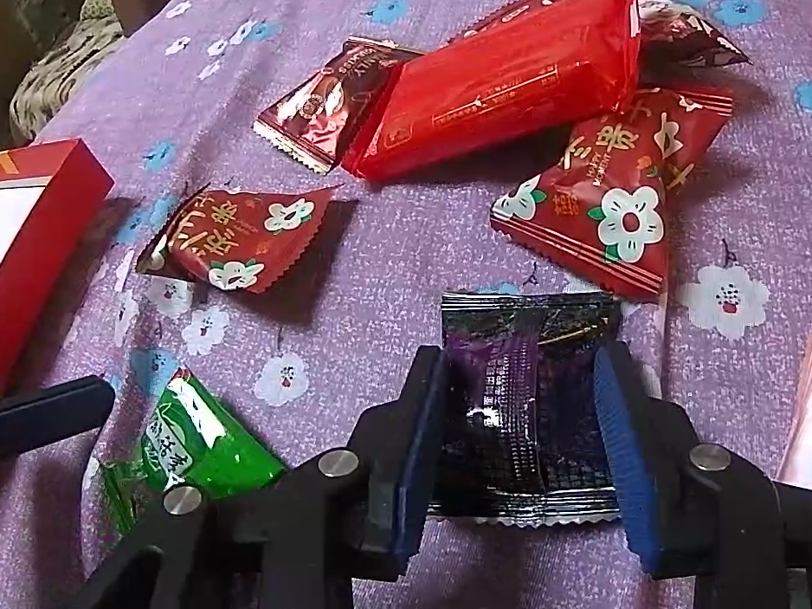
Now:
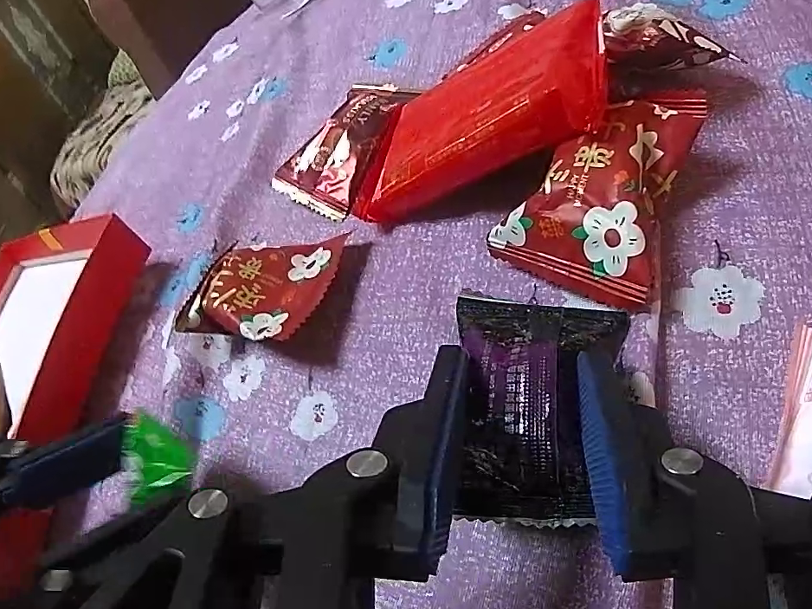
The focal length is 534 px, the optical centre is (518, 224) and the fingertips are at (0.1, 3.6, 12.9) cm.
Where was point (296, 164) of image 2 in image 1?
[282, 109]
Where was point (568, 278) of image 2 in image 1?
[576, 259]
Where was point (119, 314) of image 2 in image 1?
[73, 249]
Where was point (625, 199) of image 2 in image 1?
[647, 185]
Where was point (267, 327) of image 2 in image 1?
[239, 276]
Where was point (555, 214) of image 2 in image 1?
[571, 191]
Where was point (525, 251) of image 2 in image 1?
[531, 226]
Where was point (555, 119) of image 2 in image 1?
[579, 95]
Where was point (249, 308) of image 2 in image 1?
[220, 255]
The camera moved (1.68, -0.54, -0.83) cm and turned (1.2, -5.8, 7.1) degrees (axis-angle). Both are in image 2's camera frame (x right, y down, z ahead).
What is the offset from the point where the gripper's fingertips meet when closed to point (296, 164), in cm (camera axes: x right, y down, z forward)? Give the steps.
Same point in image 1: (282, 109)
Lens distortion: too large to triangulate
Depth ≈ 21.9 cm
Right of the camera ≈ -9.8 cm
Down from the camera ≈ -2.7 cm
Offset = (right, down, depth) − fingertips = (-9.8, -2.7, 21.9) − (0.1, 3.6, 12.9) = (-9.9, -6.3, 9.0) cm
Between the fingers? no
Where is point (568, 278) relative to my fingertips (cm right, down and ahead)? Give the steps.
Same point in image 1: (576, 259)
Lens distortion: small
Without the rotation = (576, 259) rotated by (-1.2, 5.8, -7.1) degrees = (636, 260)
Disparity in x = 636 − 568 = 68 px
Pixels from centre = 636 − 518 = 118 px
Depth = (focal length × move right − pixels from centre × move ahead) ÷ disparity = (534 × 1.68 − 118 × (-0.83)) ÷ 68 = (897.12 − (-97.94)) ÷ 68 = 995.06 ÷ 68 = 14.6 cm
Right of the camera = (x − centre x) × depth ÷ focal length = (568 − 518) × 14.6 ÷ 534 = 1.4 cm
Down from the camera = (y − centre y) × depth ÷ focal length = (278 − 224) × 14.6 ÷ 534 = 1.5 cm
Offset = (right, down, depth) − fingertips = (1.4, 1.5, 14.6) − (0.1, 3.6, 12.9) = (1.3, -2.1, 1.7) cm
Between the fingers? no
